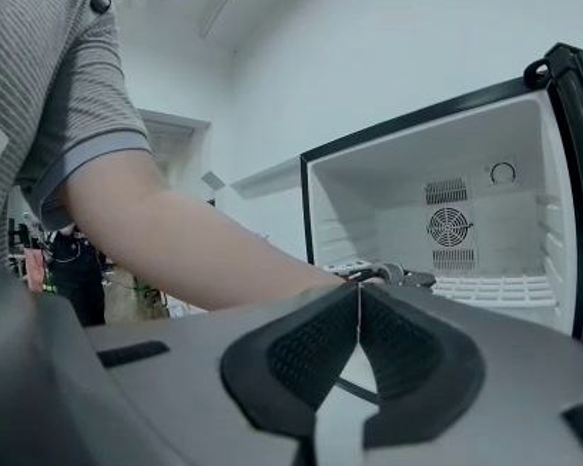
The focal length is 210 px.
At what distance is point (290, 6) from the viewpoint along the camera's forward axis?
133.5cm

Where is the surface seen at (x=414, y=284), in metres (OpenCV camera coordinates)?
(0.159, 0.076, 0.261)

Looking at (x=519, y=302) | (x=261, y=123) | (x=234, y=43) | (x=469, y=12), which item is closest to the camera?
(x=519, y=302)

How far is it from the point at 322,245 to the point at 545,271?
38.8 centimetres

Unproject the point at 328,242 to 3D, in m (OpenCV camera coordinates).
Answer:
(0.070, 0.020, 0.417)

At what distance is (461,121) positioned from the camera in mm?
176

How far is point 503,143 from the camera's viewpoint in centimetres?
19.8

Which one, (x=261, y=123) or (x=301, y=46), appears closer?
(x=301, y=46)

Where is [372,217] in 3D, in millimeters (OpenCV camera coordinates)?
(194, -34, 494)

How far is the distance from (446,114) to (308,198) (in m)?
0.278

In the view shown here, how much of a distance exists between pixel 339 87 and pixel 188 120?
200.9 cm

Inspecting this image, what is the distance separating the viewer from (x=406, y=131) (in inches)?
8.90

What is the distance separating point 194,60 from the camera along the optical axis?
2116 mm

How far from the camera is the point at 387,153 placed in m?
0.302

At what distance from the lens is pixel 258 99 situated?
5.712 feet

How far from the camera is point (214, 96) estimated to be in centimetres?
230.3

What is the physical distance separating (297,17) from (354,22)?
76.8cm

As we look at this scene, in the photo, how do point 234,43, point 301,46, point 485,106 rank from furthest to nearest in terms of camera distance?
point 234,43 → point 301,46 → point 485,106

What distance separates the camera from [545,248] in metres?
0.183

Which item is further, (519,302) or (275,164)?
(275,164)

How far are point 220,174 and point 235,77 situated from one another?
1.200 meters

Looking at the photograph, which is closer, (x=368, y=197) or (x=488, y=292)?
(x=488, y=292)

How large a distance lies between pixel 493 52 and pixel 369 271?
92.4 centimetres
